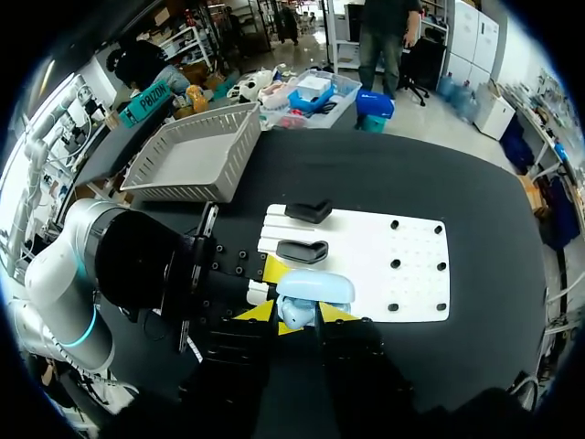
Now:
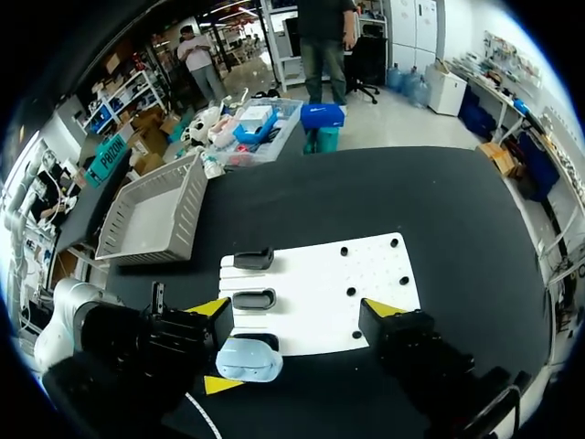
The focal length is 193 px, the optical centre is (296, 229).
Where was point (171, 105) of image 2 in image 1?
[217, 64]
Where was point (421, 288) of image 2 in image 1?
[454, 278]
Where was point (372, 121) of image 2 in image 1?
[417, 122]
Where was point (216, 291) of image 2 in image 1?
[257, 236]
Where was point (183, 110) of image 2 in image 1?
[229, 71]
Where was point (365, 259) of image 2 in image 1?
[411, 237]
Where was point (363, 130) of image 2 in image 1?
[407, 128]
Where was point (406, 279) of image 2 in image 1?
[444, 265]
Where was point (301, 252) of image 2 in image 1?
[354, 216]
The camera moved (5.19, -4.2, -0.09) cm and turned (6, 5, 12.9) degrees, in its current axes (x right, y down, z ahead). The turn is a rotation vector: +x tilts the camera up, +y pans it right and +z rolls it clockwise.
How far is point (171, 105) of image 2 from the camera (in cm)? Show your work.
In image 1: (217, 64)
Lens distortion: too large to triangulate
Depth ≈ 221.3 cm
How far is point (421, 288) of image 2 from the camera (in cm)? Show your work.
In image 1: (454, 278)
Lens distortion: too large to triangulate
Depth ≈ 23.7 cm
